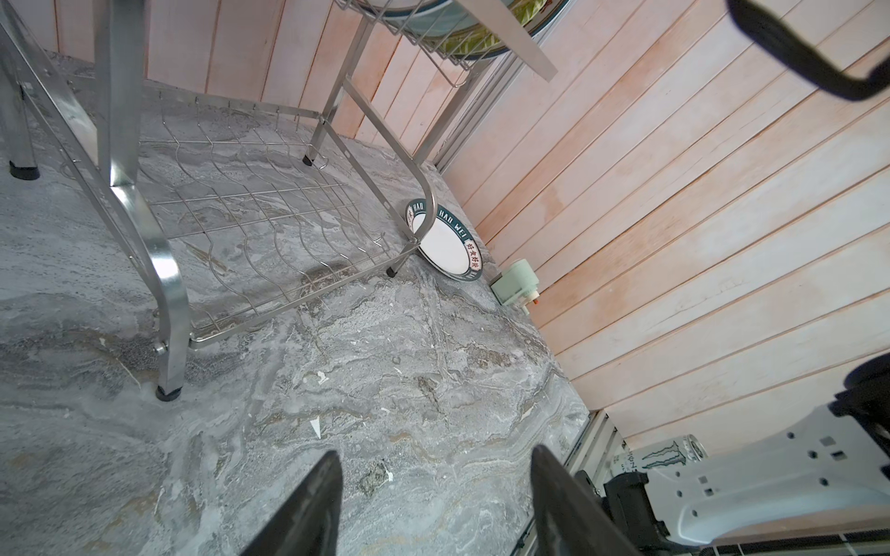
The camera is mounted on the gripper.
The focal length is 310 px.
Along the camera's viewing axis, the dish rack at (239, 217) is 39 cm out.
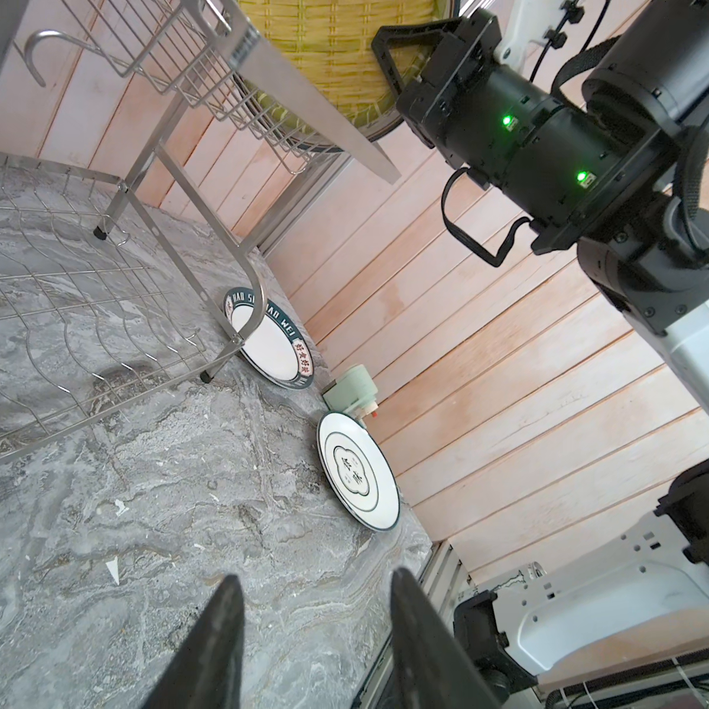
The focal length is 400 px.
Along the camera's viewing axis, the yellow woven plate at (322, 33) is 33 cm out.
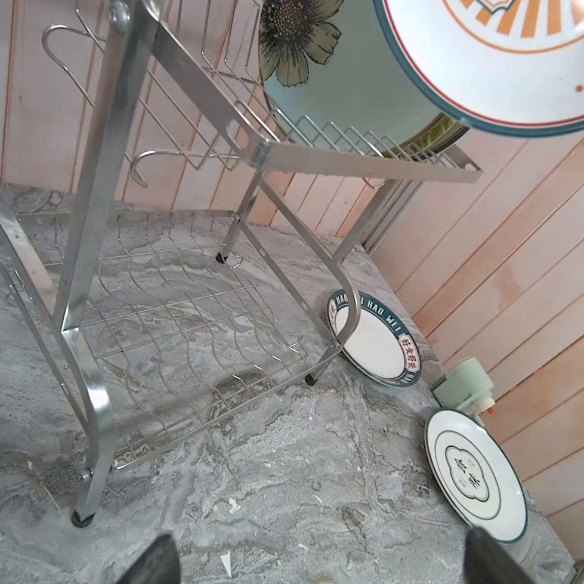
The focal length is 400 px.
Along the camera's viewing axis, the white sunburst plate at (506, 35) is 21 cm out.
